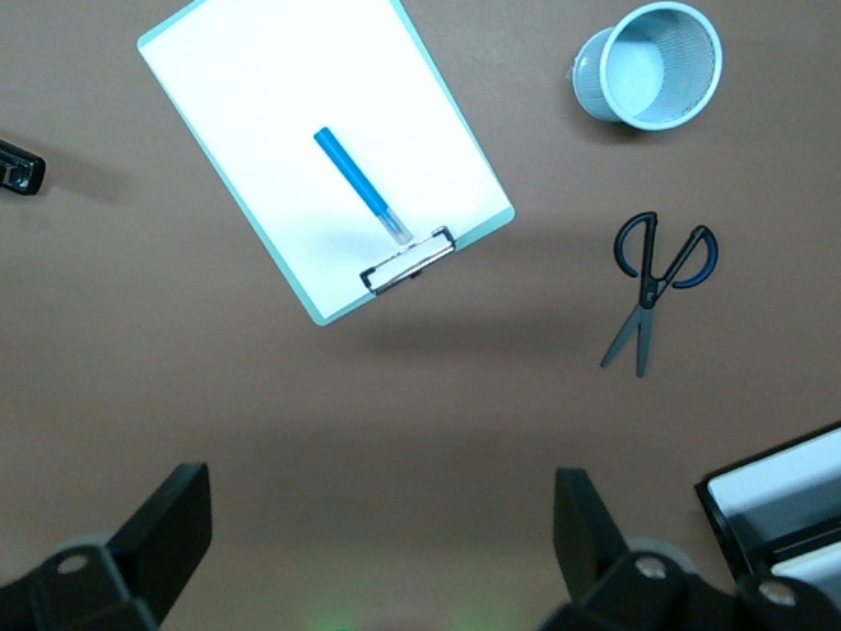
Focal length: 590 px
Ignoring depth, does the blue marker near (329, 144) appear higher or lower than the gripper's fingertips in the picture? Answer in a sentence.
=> The blue marker near (329, 144) is higher in the picture.
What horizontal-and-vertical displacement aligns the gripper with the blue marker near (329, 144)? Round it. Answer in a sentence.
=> You'd go 7 centimeters left and 13 centimeters up.
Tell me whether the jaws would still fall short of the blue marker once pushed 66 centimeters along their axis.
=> No.
